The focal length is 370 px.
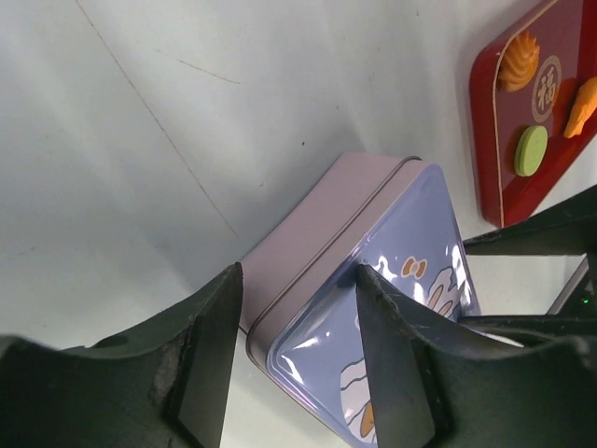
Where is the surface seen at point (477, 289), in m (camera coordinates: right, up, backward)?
(0.172, -0.062, -0.355)

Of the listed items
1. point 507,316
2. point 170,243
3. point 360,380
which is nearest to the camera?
point 170,243

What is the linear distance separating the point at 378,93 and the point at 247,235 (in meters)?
0.105

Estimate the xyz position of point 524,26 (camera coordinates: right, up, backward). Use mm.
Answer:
(146, 132, -237)

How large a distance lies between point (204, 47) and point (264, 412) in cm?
19.1

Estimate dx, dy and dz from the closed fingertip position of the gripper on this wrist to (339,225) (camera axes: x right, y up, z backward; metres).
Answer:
(0.018, 0.018, -0.006)

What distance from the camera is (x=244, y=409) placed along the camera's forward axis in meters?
0.200

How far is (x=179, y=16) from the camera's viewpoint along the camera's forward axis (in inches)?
4.94

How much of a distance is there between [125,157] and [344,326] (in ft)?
0.349

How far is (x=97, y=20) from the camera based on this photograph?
0.112 m

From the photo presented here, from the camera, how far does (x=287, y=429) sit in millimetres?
229

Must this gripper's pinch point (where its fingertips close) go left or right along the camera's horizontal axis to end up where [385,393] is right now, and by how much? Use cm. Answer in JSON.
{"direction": "right", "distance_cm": 2.2}

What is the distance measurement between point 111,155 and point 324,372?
0.116 m

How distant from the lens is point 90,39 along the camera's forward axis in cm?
11.2

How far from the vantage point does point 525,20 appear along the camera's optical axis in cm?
24.8

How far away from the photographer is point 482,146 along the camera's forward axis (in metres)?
0.268

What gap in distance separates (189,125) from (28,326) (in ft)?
0.294

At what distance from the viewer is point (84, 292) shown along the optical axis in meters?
0.131

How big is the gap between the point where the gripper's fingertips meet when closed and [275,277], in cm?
1.0

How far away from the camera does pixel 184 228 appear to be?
149 millimetres

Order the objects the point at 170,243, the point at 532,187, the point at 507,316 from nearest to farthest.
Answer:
the point at 170,243, the point at 507,316, the point at 532,187

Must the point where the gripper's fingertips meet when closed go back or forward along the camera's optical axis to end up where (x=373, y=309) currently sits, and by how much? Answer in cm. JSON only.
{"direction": "back", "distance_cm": 5.1}

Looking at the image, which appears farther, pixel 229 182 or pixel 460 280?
pixel 460 280

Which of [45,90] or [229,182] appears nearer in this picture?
[45,90]

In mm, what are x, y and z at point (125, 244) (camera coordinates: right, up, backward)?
(-66, -6, -136)

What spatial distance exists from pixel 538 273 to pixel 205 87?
48.4 cm

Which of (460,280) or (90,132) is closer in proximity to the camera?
(90,132)
